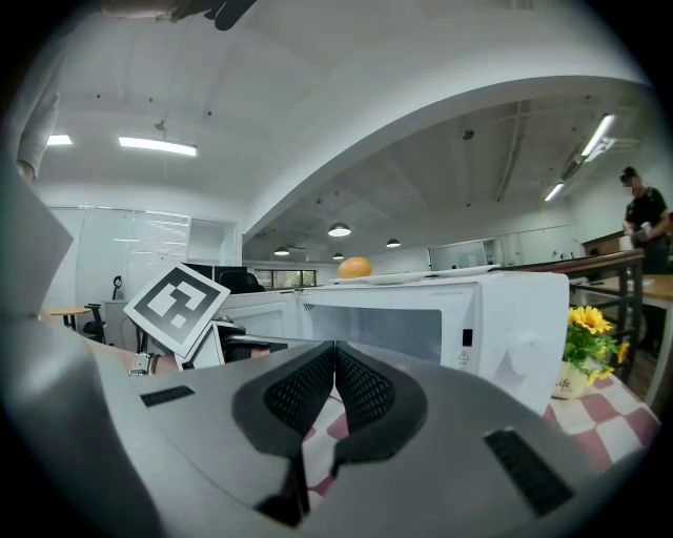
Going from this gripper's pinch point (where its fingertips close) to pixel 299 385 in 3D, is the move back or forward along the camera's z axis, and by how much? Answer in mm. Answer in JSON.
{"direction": "back", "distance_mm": 36}

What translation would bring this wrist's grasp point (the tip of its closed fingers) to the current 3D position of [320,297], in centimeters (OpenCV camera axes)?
(-2.8, 1.0, 20.8)

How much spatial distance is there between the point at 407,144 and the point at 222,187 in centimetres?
362.8

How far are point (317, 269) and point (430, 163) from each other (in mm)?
4990

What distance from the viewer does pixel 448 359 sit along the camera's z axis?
0.161 metres

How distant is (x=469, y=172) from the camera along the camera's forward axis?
248.9 cm

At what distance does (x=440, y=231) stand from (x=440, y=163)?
95.32 inches

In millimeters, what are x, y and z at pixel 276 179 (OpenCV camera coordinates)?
(-946, -1354, 2166)

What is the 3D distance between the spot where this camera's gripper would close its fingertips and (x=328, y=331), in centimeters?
35.0

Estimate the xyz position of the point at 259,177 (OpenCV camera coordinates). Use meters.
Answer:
(-1.562, -1.798, 2.725)

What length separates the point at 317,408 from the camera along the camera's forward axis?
81 millimetres

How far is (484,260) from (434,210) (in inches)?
86.11

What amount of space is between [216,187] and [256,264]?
3.092m

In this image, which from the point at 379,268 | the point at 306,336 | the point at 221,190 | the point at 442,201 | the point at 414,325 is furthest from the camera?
the point at 379,268

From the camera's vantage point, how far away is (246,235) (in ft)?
10.191

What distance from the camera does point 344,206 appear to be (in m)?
4.152

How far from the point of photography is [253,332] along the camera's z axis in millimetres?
270

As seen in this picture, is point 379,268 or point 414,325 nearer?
point 414,325

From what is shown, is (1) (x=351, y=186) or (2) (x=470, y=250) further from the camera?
(2) (x=470, y=250)

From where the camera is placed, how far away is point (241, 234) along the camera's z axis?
9.719 ft

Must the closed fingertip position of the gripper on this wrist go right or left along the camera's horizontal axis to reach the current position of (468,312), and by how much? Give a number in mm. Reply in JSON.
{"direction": "right", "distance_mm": 162}

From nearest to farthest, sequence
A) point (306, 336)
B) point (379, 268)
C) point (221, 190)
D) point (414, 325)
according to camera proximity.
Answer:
point (306, 336)
point (414, 325)
point (221, 190)
point (379, 268)

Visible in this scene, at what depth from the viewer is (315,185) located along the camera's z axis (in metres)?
1.702

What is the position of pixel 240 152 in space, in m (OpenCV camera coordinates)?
(-1.869, -2.198, 2.369)

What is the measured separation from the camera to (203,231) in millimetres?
2766

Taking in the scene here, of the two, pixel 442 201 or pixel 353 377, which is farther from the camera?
pixel 442 201

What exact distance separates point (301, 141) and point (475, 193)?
168.21 inches
